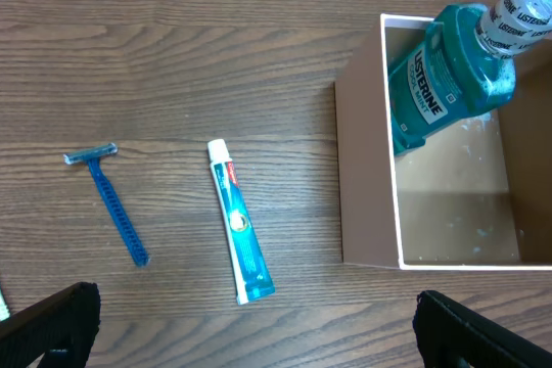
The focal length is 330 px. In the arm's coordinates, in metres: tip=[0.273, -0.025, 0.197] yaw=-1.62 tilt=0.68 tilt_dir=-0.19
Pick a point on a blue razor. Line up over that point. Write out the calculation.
Blue razor: at (89, 156)
Where the gripper would land: (227, 271)
Gap right in the picture ≈ -0.123 m
Gap up in the picture ≈ 0.097 m
Picture right, in the arm's axes = (cos(yaw), sin(yaw)) = (cos(-1.62), sin(-1.62)) = (-0.049, -0.999)
Picture up, in the arm's axes = (-sin(yaw), cos(yaw)) = (0.999, -0.049)
Move = gap right · picture right + gap up · picture up = -0.123 · (-0.049, -0.999) + 0.097 · (0.999, -0.049) = (0.103, 0.118) m
New position = tip + move = (0.273, -0.025) + (0.103, 0.118) = (0.376, 0.093) m
Length of the move = √(0.103² + 0.118²) = 0.157 m
Lined up already (within 0.02 m)? 0.157 ≥ 0.02, so no
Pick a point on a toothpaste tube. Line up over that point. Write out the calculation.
Toothpaste tube: at (256, 286)
Where the gripper would land: (227, 271)
Gap right in the picture ≈ 0.025 m
Gap up in the picture ≈ -0.012 m
Picture right, in the arm's axes = (cos(yaw), sin(yaw)) = (cos(-1.62), sin(-1.62)) = (-0.049, -0.999)
Picture up, in the arm's axes = (-sin(yaw), cos(yaw)) = (0.999, -0.049)
Move = gap right · picture right + gap up · picture up = 0.025 · (-0.049, -0.999) + (-0.012) · (0.999, -0.049) = (-0.013, -0.024) m
New position = tip + move = (0.273, -0.025) + (-0.013, -0.024) = (0.260, -0.049) m
Length of the move = √((-0.013)² + (-0.024)²) = 0.027 m
Lined up already (within 0.02 m)? 0.027 ≥ 0.02, so no
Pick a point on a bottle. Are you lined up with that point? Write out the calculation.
Bottle: at (453, 80)
Where the gripper would land: (227, 271)
Gap right in the picture ≈ 0.143 m
Gap up in the picture ≈ 0.129 m
Picture right, in the arm's axes = (cos(yaw), sin(yaw)) = (cos(-1.62), sin(-1.62)) = (-0.049, -0.999)
Picture up, in the arm's axes = (-sin(yaw), cos(yaw)) = (0.999, -0.049)
Move = gap right · picture right + gap up · picture up = 0.143 · (-0.049, -0.999) + 0.129 · (0.999, -0.049) = (0.122, -0.149) m
New position = tip + move = (0.273, -0.025) + (0.122, -0.149) = (0.395, -0.174) m
Length of the move = √(0.122² + (-0.149)²) = 0.193 m
Lined up (within 0.02 m)? 0.193 ≥ 0.02, so no
